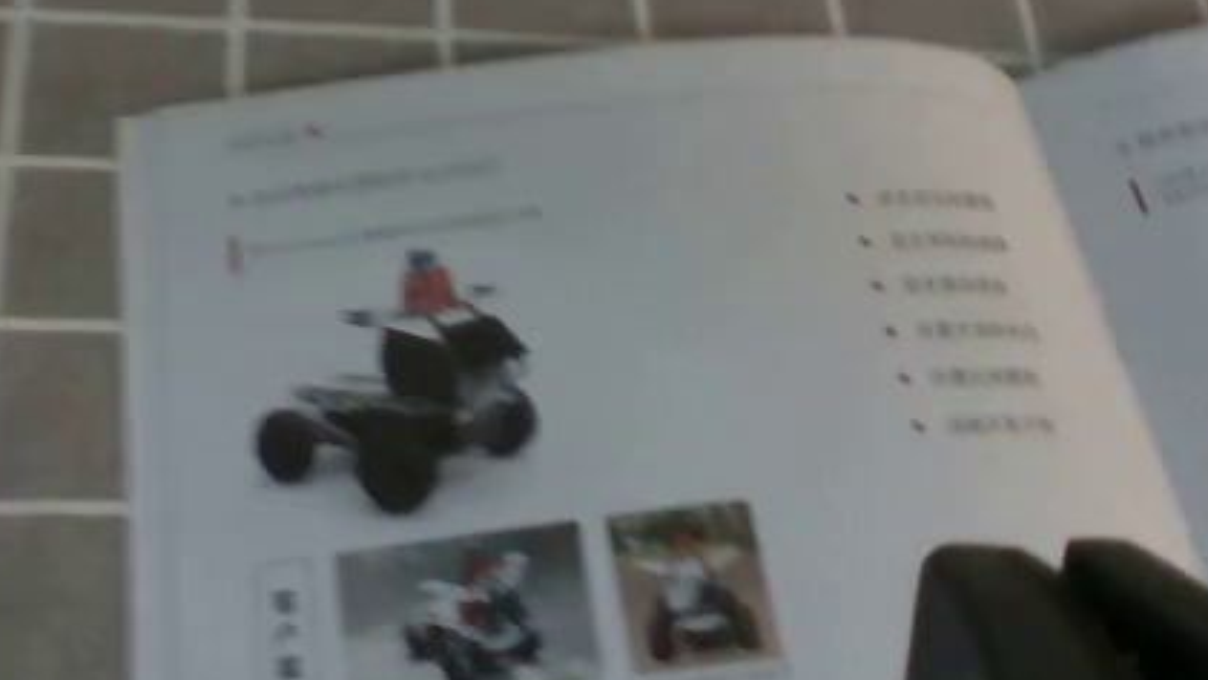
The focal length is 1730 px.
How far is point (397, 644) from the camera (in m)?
0.34
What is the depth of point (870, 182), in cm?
41.5
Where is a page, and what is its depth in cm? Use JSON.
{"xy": [684, 334], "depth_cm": 38.6}
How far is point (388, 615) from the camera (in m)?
0.35
